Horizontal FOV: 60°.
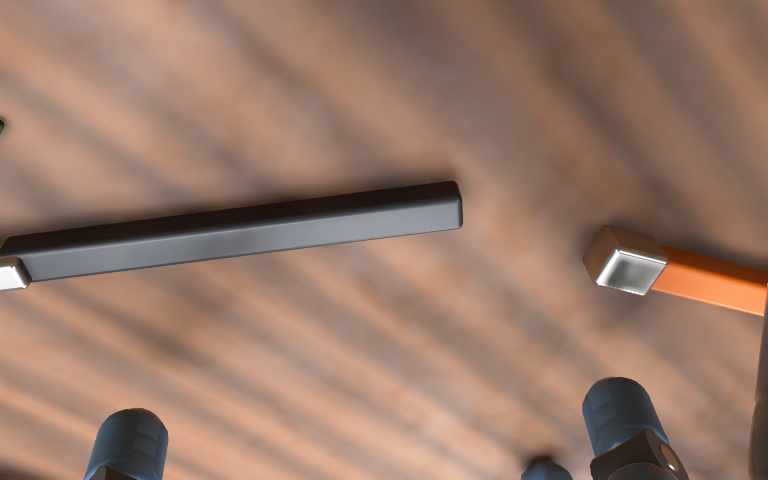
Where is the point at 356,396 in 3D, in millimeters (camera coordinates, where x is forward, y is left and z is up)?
(254, 10, -59)

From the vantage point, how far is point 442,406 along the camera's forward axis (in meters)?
0.261

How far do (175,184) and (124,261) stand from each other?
0.089ft

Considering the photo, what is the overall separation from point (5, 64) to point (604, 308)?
0.649 feet

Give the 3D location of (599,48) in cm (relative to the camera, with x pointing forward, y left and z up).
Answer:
(18.0, -5.8, 5.1)

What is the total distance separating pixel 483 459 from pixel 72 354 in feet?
0.545

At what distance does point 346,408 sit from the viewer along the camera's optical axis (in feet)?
0.845

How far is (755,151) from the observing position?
0.662 ft

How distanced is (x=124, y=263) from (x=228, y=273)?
0.106 feet

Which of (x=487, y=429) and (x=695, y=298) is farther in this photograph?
(x=487, y=429)

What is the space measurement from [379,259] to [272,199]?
40 millimetres

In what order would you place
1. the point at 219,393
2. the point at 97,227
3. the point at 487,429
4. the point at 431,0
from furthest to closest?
the point at 487,429 > the point at 219,393 > the point at 97,227 > the point at 431,0

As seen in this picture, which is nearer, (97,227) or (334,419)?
(97,227)

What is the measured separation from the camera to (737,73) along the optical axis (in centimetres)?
18.7

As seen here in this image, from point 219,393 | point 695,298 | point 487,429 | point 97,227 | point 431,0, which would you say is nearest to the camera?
point 431,0

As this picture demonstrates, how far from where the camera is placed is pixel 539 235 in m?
0.215

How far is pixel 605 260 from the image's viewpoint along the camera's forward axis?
207 mm

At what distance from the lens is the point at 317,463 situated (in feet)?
0.906

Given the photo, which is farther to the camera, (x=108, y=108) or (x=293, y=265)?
(x=293, y=265)

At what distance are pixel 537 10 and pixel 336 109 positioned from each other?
0.192 feet

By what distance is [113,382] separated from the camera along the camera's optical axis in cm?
24.1

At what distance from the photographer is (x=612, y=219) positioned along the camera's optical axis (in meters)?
0.213

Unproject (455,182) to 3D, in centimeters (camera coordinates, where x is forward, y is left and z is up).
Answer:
(19.9, -2.1, 1.7)
